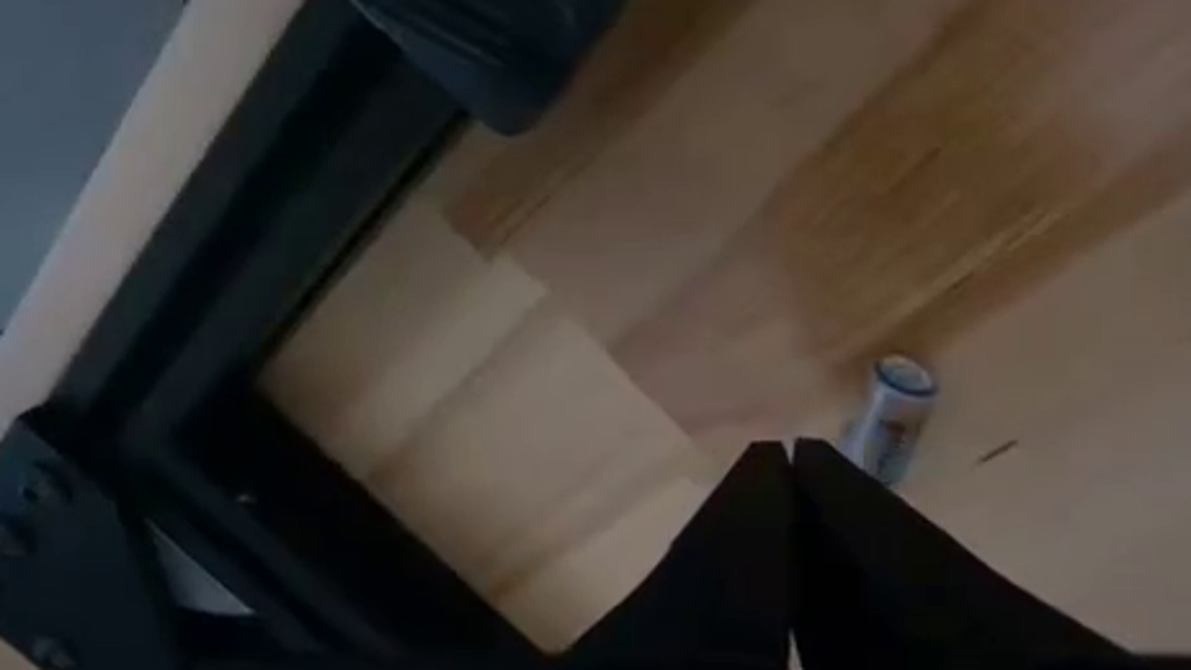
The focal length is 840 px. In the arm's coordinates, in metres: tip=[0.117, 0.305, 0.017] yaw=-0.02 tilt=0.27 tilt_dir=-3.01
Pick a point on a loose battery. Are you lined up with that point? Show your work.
Loose battery: at (890, 411)
Spot straight below the gripper: (801, 423)
Offset right in the image ~ 0.012 m
Offset up in the image ~ 0.004 m
Image right, in the arm's axes = (cos(yaw), sin(yaw)) = (cos(-0.02), sin(-0.02)) = (1.000, -0.020)
Image up, in the arm's axes = (-sin(yaw), cos(yaw)) = (0.020, 1.000)
Move = offset right * image right + offset up * image up = 0.012 * (1.000, -0.020) + 0.004 * (0.020, 1.000) = (0.012, 0.004) m
Goal = tip + move = (0.117, 0.305) + (0.012, 0.004) = (0.129, 0.309) m
Length of the move = sqrt(0.012**2 + 0.004**2) = 0.013 m
Lined up (within 0.02 m)? 0.013 < 0.02, so yes
